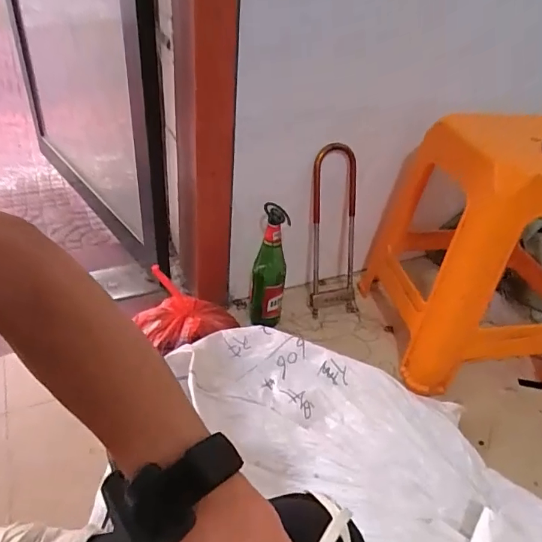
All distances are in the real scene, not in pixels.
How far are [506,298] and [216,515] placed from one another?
1.205 m

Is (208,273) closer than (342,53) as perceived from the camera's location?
No

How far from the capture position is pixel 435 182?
1.006m

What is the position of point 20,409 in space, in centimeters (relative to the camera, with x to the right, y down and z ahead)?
(-44.8, 24.8, 83.1)

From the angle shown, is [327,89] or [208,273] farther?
[208,273]

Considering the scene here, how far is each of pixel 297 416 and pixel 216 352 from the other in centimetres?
18.4

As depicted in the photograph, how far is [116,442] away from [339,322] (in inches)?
34.30

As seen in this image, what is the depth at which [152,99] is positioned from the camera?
0.891m

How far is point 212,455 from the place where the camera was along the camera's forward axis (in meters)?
0.230

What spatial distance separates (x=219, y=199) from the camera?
1183mm

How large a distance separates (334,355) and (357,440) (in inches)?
5.68

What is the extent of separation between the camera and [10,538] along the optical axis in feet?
1.040

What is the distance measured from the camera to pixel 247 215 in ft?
3.874

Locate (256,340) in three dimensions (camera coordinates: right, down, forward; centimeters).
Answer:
(-2.6, 12.4, 83.6)

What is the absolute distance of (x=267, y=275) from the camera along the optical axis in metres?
0.984

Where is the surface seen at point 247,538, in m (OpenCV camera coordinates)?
(-0.011, 0.124, 0.215)

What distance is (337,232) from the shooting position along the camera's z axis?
1204 mm

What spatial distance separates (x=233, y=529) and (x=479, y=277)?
706 millimetres

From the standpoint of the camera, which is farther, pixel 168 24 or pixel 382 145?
pixel 382 145

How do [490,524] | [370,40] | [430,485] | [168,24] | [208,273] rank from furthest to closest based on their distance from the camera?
[208,273]
[168,24]
[430,485]
[490,524]
[370,40]

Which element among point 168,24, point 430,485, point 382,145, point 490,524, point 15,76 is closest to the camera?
point 490,524

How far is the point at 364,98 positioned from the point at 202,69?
0.274 metres

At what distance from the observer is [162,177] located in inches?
40.49
